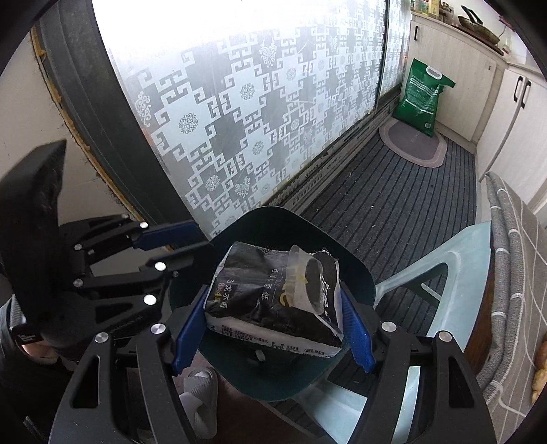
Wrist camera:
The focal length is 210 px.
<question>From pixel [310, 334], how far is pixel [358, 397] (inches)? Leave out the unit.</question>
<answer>5.6</answer>
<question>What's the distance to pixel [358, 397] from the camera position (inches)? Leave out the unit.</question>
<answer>5.5</answer>
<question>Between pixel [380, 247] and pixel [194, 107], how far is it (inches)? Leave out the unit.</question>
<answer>22.6</answer>
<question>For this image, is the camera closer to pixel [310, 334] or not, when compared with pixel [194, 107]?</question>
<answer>Yep.</answer>
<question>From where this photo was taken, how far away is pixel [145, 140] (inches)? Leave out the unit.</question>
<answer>7.7</answer>
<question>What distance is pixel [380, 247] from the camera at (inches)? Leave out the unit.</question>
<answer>22.0</answer>
